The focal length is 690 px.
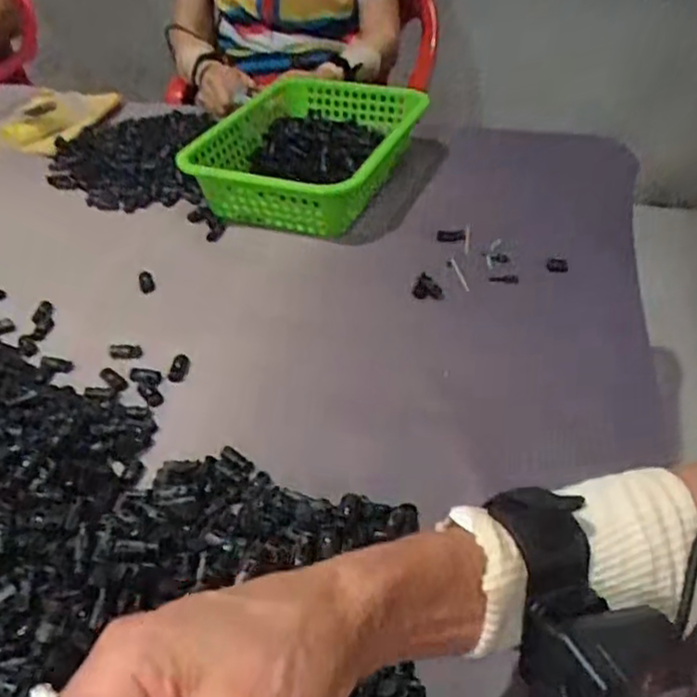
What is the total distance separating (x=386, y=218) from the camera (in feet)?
2.953

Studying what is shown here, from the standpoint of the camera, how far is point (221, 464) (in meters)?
0.515

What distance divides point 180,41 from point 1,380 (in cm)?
84.1

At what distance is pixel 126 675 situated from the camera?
197mm

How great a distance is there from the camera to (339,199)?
0.735 m

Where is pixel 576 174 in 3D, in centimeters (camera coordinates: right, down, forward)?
(42.5, -32.3, 128.7)

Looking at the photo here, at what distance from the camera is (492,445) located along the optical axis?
1.394m

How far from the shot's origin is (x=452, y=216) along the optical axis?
105.1cm

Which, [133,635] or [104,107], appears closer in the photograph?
[133,635]

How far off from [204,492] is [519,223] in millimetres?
881

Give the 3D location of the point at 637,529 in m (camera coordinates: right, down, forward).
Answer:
(0.130, 0.082, 0.311)

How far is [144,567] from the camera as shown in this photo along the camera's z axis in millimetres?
414

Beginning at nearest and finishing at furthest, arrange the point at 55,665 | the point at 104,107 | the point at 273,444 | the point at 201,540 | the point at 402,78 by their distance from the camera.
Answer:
the point at 55,665, the point at 201,540, the point at 273,444, the point at 104,107, the point at 402,78

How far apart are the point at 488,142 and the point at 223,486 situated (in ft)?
2.226

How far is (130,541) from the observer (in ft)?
1.392

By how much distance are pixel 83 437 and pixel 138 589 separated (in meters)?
0.157

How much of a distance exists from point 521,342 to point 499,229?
255mm

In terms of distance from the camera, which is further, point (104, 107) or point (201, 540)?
point (104, 107)

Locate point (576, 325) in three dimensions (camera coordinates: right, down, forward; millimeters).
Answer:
(461, -46, 1394)

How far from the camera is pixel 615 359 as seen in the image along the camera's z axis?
1494mm

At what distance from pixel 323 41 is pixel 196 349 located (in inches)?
24.77

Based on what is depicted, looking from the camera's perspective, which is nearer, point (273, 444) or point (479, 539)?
point (479, 539)

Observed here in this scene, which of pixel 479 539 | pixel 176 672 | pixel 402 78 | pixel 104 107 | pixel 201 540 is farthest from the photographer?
pixel 402 78
